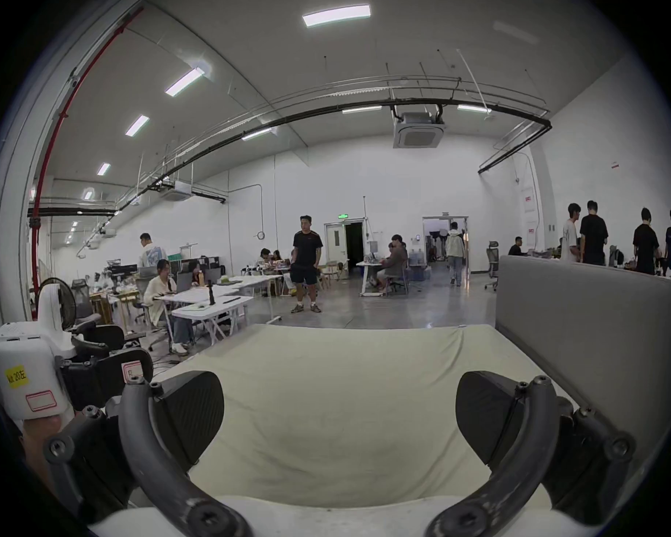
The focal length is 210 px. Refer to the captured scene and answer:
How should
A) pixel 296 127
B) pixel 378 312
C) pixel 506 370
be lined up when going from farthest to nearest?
pixel 296 127
pixel 378 312
pixel 506 370

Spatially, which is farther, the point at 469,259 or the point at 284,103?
the point at 469,259

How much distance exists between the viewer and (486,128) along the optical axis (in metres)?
4.914

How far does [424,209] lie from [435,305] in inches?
168.04

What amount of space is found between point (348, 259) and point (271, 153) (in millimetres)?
5386

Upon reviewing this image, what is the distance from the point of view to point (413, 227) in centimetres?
676.7

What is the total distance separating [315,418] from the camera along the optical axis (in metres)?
0.622

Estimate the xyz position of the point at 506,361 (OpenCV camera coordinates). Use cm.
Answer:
(86.3, 46.7, 73.9)

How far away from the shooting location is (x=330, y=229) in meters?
7.462

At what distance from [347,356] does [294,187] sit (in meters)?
7.613

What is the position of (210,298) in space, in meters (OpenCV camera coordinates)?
(-1.007, 0.239, 1.465)

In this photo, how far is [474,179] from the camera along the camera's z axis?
5991 mm

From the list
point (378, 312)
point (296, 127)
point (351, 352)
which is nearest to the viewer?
point (351, 352)

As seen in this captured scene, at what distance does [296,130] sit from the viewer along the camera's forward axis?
236.22 inches

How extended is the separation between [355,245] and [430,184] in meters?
3.523

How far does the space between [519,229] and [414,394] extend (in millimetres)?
8542

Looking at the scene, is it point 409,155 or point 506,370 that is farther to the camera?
point 409,155

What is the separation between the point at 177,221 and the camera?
8902mm

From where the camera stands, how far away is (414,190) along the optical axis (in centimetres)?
660.1

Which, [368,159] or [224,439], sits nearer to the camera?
[224,439]

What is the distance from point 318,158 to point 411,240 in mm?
4605

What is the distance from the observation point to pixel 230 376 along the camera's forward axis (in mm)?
892

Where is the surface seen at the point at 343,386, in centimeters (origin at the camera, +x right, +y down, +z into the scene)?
(3.4, 52.0, 81.8)
